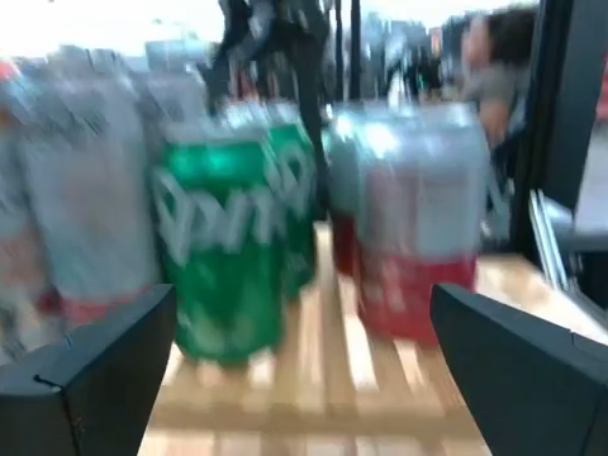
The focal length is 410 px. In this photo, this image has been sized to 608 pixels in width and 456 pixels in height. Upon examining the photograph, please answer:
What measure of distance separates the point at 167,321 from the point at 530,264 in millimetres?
760

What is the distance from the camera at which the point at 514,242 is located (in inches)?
29.91

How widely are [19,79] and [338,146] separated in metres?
0.189

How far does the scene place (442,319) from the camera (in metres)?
0.104

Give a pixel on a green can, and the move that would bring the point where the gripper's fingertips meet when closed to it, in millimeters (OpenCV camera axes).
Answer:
(221, 241), offset (-40, -14, 79)

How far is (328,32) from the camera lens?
18.03 inches

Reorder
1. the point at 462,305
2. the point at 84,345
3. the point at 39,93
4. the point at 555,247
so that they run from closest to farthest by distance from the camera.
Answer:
1. the point at 84,345
2. the point at 462,305
3. the point at 39,93
4. the point at 555,247

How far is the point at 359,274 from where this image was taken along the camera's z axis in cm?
24.2

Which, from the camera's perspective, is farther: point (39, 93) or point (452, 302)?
point (39, 93)

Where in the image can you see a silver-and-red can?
(413, 217)

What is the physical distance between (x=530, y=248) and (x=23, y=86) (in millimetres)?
786

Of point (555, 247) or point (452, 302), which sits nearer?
point (452, 302)

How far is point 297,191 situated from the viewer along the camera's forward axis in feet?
0.835

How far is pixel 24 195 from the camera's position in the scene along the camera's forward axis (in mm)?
187

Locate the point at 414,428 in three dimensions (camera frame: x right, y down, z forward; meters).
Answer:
(0.051, 0.094, 0.194)

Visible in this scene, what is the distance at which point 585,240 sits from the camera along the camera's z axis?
818mm

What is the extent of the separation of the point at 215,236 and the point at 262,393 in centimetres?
8.3

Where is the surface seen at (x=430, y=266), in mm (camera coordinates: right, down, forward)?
(62, 19, 211)

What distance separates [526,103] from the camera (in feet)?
2.310
